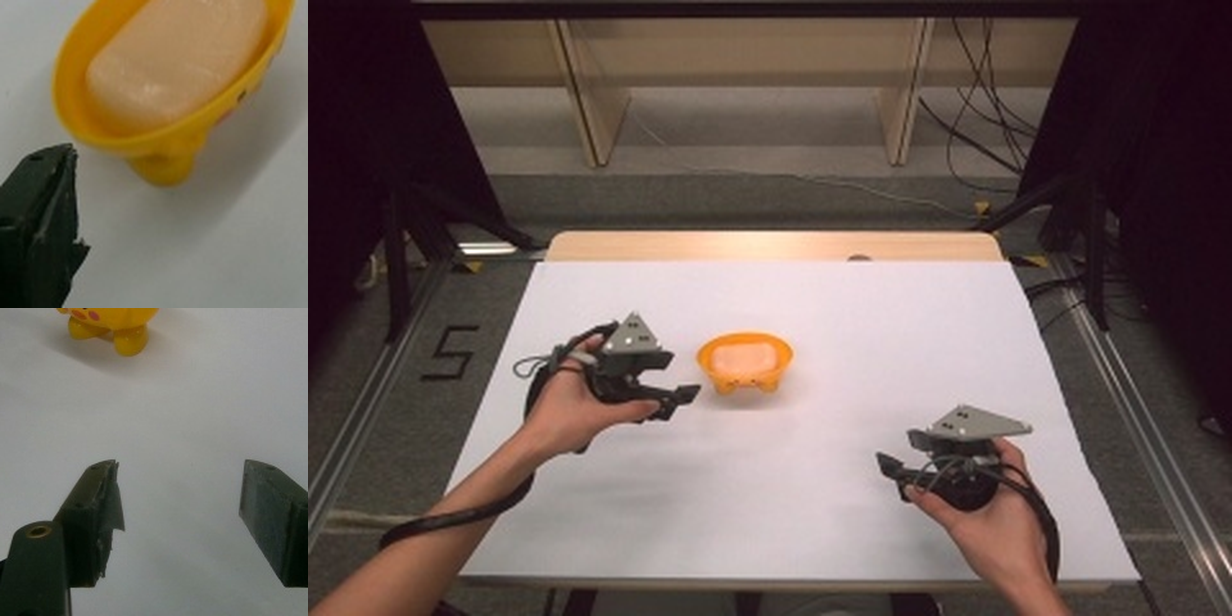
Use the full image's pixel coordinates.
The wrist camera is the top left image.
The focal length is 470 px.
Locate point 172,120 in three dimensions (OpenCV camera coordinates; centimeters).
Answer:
(0.8, -1.4, 19.6)

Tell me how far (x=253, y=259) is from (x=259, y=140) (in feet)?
0.20

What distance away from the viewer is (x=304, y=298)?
0.616 ft

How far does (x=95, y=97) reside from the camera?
0.679ft

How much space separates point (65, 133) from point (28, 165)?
0.15 meters

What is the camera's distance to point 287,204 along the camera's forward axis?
0.21m

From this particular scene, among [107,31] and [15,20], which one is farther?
[15,20]

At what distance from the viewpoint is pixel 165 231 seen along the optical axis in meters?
0.21

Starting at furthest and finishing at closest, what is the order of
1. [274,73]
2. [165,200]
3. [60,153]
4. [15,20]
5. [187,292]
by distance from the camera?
[15,20] > [274,73] > [165,200] > [187,292] > [60,153]

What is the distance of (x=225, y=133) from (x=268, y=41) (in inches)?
1.91

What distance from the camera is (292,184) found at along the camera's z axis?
0.701 ft

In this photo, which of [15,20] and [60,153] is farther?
[15,20]

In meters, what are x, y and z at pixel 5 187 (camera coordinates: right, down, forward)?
(-0.026, 0.006, 0.083)

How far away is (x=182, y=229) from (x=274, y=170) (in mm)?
53

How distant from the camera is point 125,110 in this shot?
0.662 feet

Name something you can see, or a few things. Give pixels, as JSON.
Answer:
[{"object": "dish", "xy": [73, 65]}]

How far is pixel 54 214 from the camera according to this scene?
0.08 metres

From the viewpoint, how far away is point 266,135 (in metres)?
0.23
